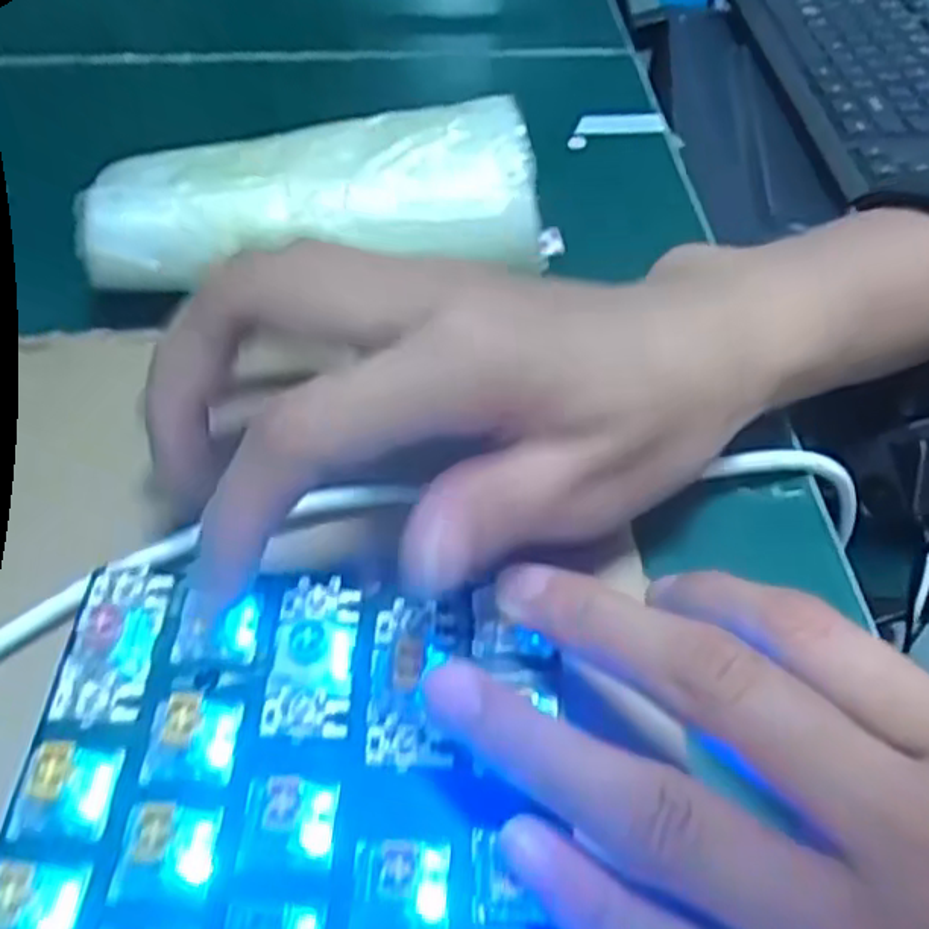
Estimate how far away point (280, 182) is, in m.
0.245
